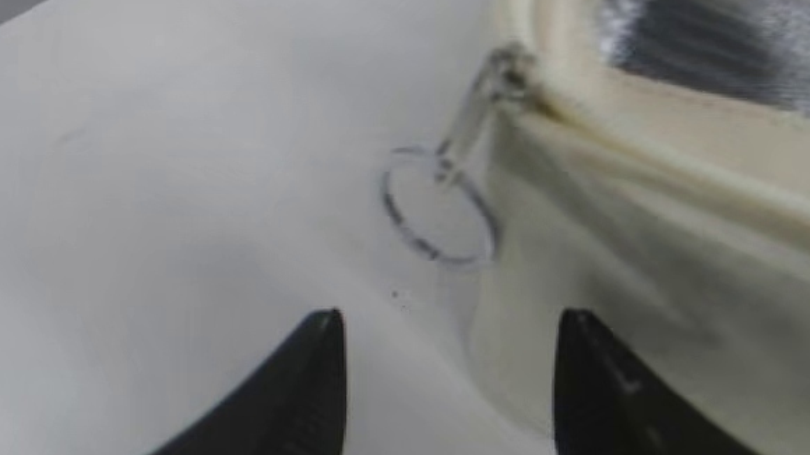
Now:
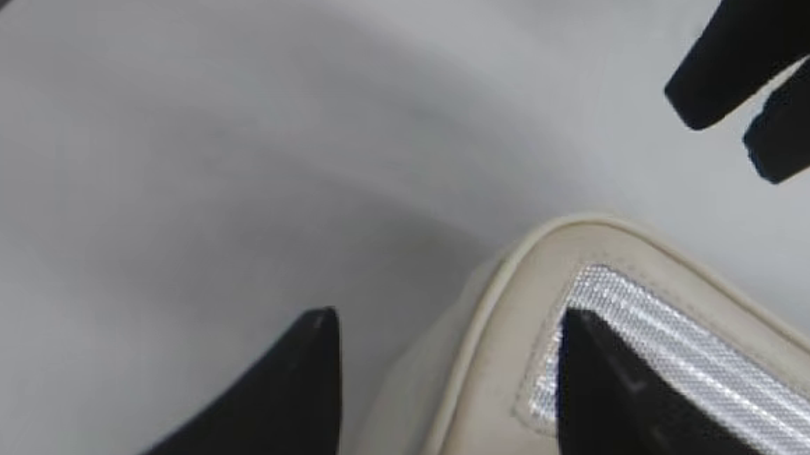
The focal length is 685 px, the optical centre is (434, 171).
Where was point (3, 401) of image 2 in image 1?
[301, 44]
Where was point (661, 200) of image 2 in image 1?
out of view
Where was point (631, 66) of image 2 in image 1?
out of view
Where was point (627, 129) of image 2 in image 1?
out of view
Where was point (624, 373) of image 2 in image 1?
on the gripper
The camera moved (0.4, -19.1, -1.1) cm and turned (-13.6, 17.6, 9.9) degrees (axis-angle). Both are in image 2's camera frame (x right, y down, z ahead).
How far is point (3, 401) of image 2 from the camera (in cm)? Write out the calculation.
In image 1: (301, 44)
Lens distortion: small
Without the rotation = (301, 44) rotated by (13.6, -17.6, -9.9) degrees = (-2, -113)
Disparity in y = -113 − 401 = -514 px
Pixels from centre = -113 − 171 = -284 px
Depth = (focal length × move down − pixels from centre × move ahead) / disparity = (685 × (-19.1) − (-284) × (-1.1)) / (-514) = (-13083.5 − 312.4) / (-514) = -13395.9 / (-514) = 26.1 cm
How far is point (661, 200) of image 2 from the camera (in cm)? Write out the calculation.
In image 1: out of view, so can't triangulate
Depth by eye ≈ 34.9 cm
